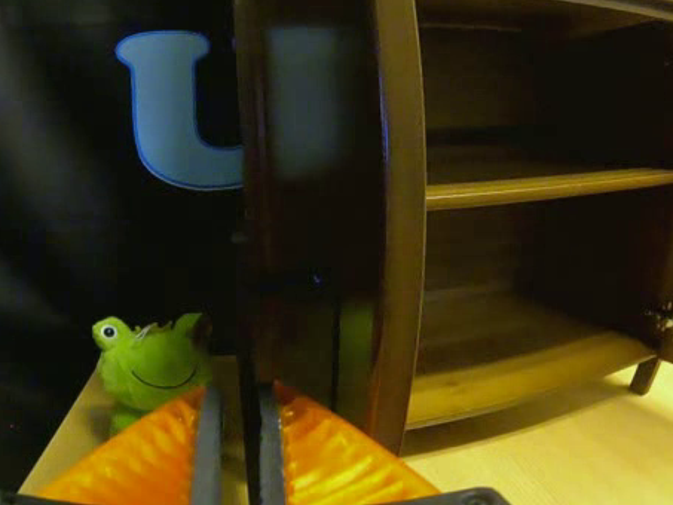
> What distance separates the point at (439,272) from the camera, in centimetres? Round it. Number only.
85
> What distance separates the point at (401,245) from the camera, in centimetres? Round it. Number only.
12
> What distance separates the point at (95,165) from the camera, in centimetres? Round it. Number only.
73
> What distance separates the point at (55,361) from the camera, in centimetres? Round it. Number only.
83
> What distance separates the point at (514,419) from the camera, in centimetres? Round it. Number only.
64
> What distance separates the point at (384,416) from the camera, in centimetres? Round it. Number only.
13
